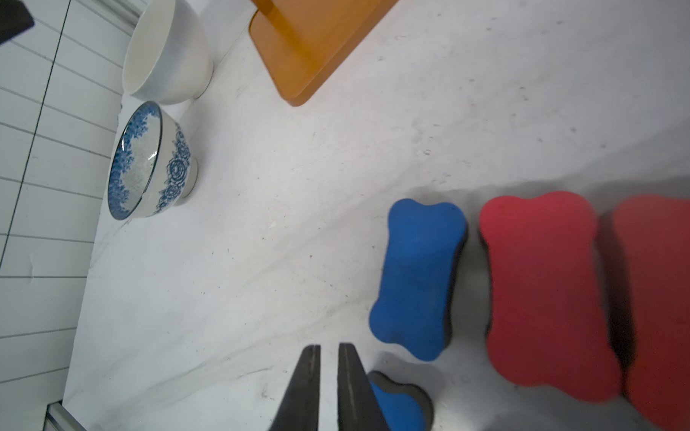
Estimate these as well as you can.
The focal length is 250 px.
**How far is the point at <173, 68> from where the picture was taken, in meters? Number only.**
0.257

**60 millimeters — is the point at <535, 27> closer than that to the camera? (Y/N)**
N

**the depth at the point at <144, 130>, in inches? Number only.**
11.0

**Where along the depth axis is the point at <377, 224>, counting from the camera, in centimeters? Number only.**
16.6

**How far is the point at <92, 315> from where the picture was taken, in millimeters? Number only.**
369

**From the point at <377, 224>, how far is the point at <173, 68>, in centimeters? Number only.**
26.8

